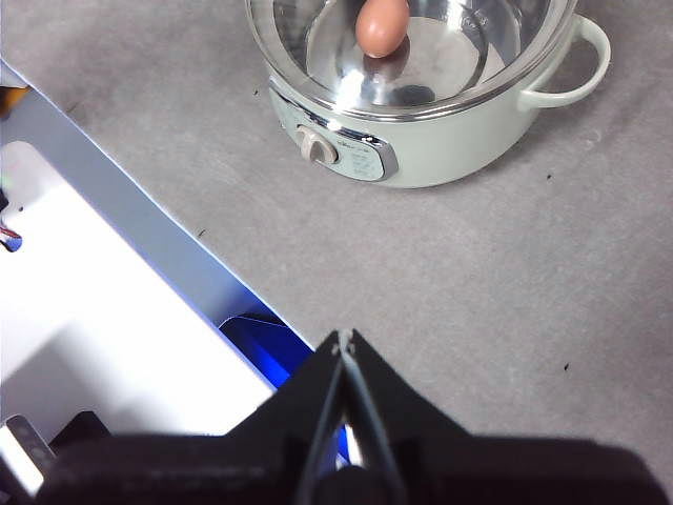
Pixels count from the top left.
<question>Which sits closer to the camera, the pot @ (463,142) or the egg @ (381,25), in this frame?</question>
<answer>the pot</answer>
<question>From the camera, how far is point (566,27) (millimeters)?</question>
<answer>roughly 313mm</answer>
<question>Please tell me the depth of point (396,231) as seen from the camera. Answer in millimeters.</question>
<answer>roughly 437mm</answer>
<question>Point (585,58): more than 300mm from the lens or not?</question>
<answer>yep</answer>
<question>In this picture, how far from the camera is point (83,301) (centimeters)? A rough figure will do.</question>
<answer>roughly 46cm</answer>
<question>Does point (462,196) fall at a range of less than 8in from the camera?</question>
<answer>nope</answer>
